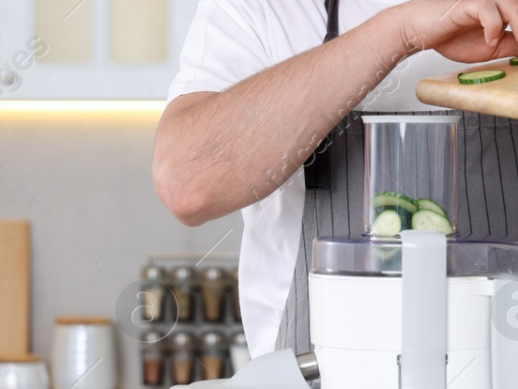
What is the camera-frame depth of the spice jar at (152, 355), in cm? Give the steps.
Edge pixels: (152, 331), (152, 387)
Real size across the line of sight ≈ 12.1 cm
Apparent size = 387 - 331 = 56 px
Focal length ≈ 1350 px
Depth = focal length * real size / apparent size = 1350 * 12.1 / 56 = 291.7 cm
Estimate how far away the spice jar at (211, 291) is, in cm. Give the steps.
Edge pixels: (213, 266), (213, 323)
Real size across the line of sight ≈ 12.1 cm
Apparent size = 323 - 266 = 57 px
Depth = focal length * real size / apparent size = 1350 * 12.1 / 57 = 286.6 cm
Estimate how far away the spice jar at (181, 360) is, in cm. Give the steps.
Edge pixels: (182, 330), (182, 384)
Real size across the line of sight ≈ 11.6 cm
Apparent size = 384 - 330 = 54 px
Depth = focal length * real size / apparent size = 1350 * 11.6 / 54 = 290.0 cm
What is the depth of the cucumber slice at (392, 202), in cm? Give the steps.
Edge pixels: (372, 203), (418, 207)
Real size across the line of sight ≈ 3.8 cm
Apparent size = sqrt((418 - 372)^2 + (207 - 203)^2) = 46 px
Depth = focal length * real size / apparent size = 1350 * 3.8 / 46 = 111.5 cm
